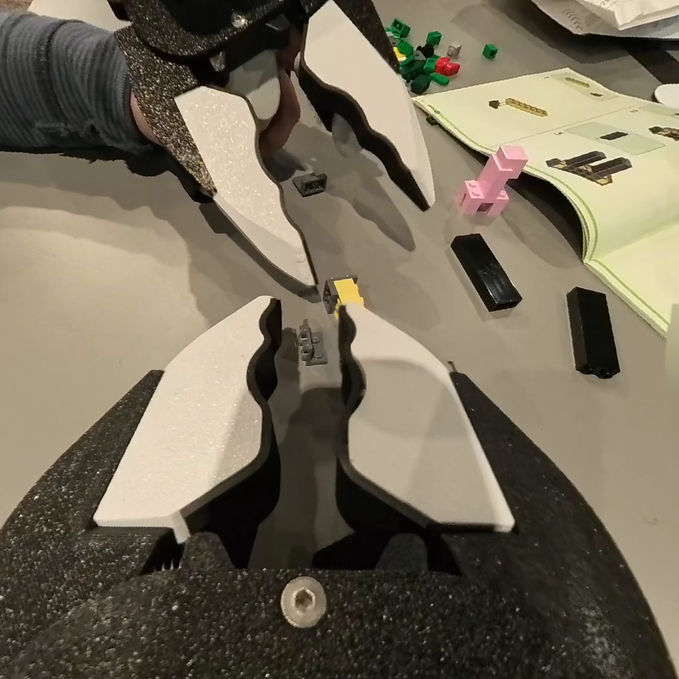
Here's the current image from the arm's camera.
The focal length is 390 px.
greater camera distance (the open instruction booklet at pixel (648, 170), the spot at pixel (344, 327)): The open instruction booklet at pixel (648, 170)
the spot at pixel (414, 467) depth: 7.3 cm
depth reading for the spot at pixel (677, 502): 17.6 cm
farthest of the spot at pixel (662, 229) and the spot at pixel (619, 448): The spot at pixel (662, 229)
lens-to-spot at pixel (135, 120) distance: 20.6 cm
